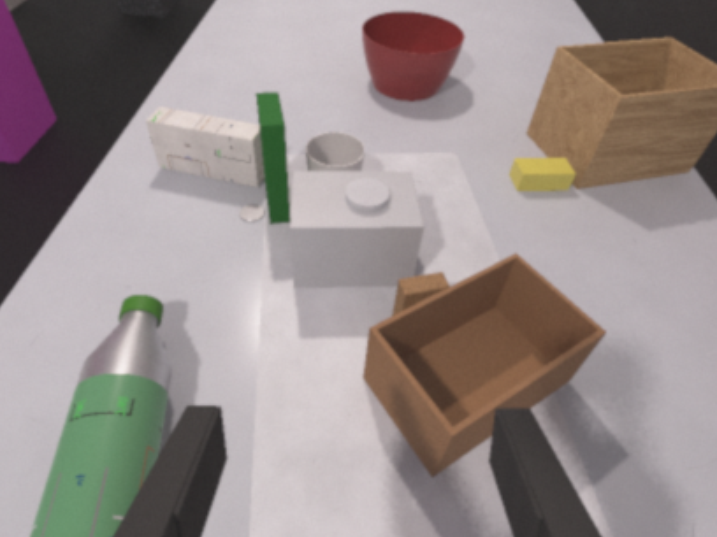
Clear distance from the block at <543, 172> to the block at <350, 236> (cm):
15.2
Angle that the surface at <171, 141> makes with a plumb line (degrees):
0
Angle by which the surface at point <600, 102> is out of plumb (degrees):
0
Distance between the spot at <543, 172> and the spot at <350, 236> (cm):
26.2
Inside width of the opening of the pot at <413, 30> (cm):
13.4
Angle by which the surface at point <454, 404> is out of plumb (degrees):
90
